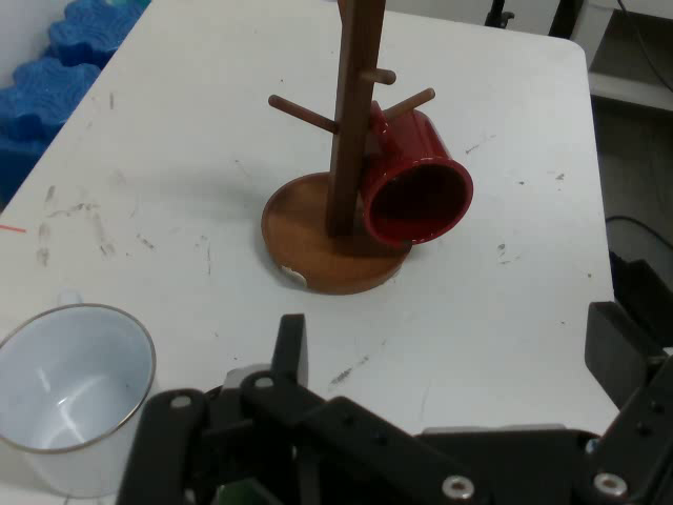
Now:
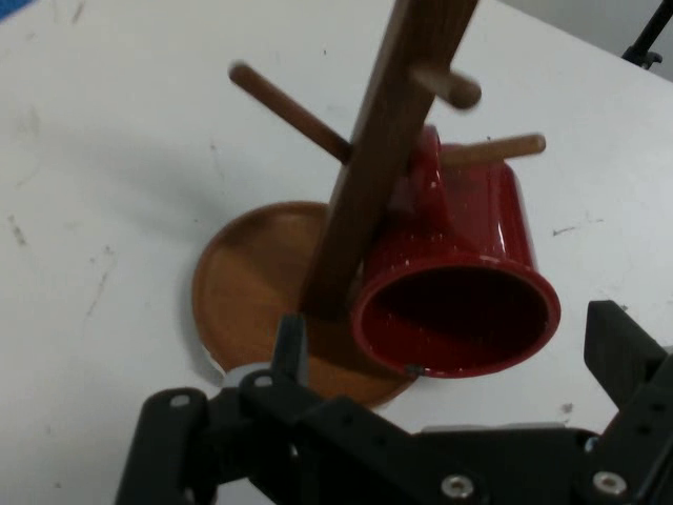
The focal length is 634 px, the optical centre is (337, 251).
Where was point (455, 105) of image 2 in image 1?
[386, 83]
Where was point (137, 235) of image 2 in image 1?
[214, 224]
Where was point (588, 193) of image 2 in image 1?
[482, 121]
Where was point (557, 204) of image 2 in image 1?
[464, 134]
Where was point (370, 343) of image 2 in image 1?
[377, 232]
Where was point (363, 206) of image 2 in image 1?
[352, 154]
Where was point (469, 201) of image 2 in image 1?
[406, 135]
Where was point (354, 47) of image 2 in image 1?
[300, 72]
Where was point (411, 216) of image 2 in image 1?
[378, 152]
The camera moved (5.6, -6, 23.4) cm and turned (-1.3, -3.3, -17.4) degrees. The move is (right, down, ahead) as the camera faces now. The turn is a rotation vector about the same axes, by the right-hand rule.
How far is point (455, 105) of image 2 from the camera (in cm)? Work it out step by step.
In image 1: (386, 83)
Lens distortion: small
With the camera's turn undone = (386, 83) rotated by (1.3, 3.3, 17.4) degrees = (474, 95)
Disparity in x = 474 - 455 = 19 px
Pixels from centre = 474 - 337 = 137 px
Depth = (focal length * move right - pixels from centre * move ahead) / disparity = (634 * 5.6 - 137 * 23.4) / 19 = (3550.4 - 3205.8) / 19 = 344.6 / 19 = 18.1 cm
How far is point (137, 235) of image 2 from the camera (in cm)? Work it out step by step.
In image 1: (214, 224)
Lens distortion: small
With the camera's turn undone = (214, 224) rotated by (1.3, 3.3, 17.4) degrees = (266, 180)
Disparity in x = 266 - 137 = 129 px
Pixels from centre = 266 - 337 = -71 px
Depth = (focal length * move right - pixels from centre * move ahead) / disparity = (634 * 5.6 - (-71) * 23.4) / 129 = (3550.4 - (-1661.4)) / 129 = 5211.8 / 129 = 40.4 cm
